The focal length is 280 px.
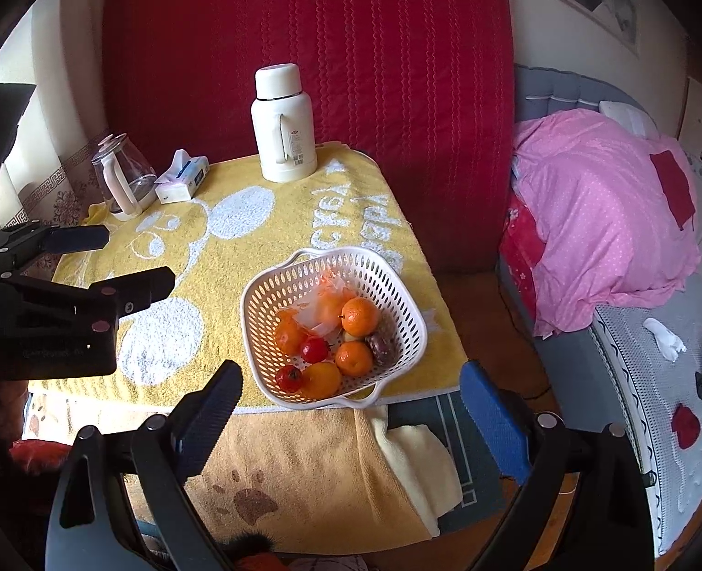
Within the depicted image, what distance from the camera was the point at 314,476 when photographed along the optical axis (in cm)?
22.3

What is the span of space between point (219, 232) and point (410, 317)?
0.37 meters

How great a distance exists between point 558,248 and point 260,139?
1.01 m

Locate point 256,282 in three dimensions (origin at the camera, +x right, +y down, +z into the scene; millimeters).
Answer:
(-104, -3, 298)

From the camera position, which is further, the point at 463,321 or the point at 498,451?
the point at 463,321

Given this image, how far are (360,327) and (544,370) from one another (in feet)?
3.58

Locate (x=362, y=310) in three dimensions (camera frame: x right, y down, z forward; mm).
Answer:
(12, 25, 279)

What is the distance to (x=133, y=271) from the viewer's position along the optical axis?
411mm

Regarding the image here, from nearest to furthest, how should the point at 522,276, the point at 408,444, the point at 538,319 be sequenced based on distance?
the point at 408,444, the point at 538,319, the point at 522,276

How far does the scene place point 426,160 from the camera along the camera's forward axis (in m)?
1.01

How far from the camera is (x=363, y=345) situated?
0.945 feet

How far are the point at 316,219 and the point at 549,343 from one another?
1.03 m

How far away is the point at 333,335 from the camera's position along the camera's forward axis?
30.0 cm

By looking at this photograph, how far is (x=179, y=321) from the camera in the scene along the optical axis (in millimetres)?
345

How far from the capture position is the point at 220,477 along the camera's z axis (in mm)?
216

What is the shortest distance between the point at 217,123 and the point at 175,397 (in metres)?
1.00

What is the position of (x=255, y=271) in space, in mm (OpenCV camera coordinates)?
(-141, -21, 401)

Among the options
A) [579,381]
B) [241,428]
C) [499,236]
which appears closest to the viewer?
[241,428]

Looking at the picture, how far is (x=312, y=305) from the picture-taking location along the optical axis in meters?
0.32

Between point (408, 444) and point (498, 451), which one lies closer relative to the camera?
point (498, 451)

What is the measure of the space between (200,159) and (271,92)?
26.3 cm

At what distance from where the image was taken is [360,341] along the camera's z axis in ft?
0.97

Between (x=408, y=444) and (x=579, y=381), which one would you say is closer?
(x=408, y=444)
